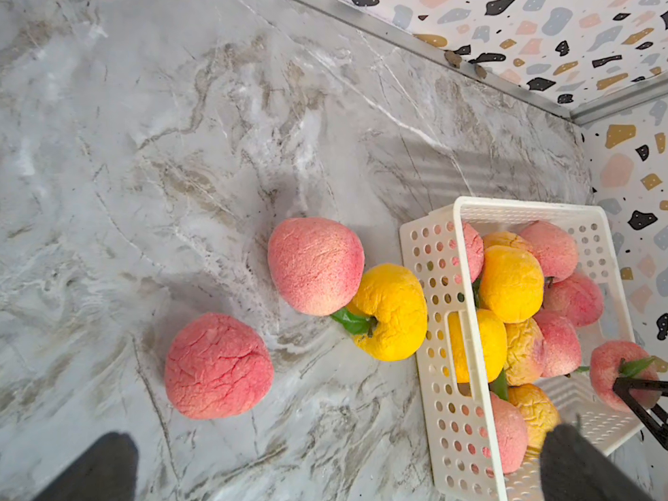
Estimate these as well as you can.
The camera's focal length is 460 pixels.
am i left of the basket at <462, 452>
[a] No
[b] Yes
b

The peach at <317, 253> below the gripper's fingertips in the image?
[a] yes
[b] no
b

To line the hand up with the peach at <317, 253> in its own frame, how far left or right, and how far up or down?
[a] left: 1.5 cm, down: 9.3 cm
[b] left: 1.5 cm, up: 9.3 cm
a

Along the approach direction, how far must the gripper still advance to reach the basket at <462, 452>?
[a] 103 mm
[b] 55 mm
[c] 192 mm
c

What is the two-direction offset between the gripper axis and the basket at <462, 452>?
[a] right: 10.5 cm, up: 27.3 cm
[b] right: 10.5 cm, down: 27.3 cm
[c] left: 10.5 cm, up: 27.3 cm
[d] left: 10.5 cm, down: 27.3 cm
b

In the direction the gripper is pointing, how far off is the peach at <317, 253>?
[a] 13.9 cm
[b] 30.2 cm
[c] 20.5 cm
c

